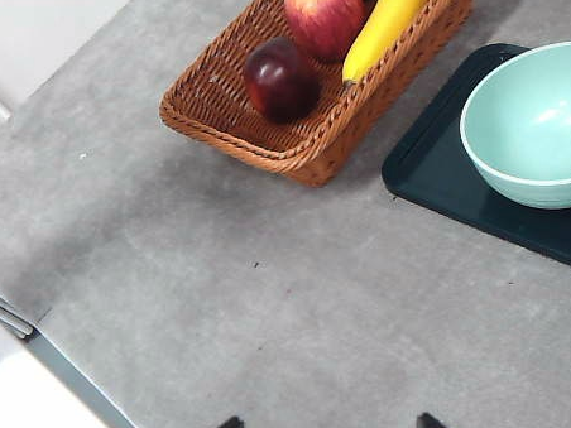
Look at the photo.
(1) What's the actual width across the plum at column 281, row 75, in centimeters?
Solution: 6.0 centimeters
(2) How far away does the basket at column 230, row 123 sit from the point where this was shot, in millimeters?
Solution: 544 millimeters
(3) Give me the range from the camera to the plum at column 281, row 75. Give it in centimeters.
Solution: 48.0 centimeters
